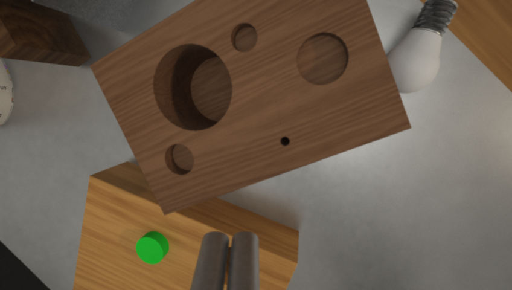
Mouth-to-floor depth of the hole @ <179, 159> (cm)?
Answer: 0.9
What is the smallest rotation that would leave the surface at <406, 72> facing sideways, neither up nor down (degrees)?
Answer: 64
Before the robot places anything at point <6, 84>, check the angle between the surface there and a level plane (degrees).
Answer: 87
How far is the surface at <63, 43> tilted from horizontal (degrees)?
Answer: 90
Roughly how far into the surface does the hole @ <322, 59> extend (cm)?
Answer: 0.7
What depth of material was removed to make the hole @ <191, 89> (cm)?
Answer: 4.4
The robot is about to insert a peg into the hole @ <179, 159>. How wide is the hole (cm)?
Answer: 1.8
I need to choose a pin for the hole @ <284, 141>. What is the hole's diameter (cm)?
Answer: 0.5
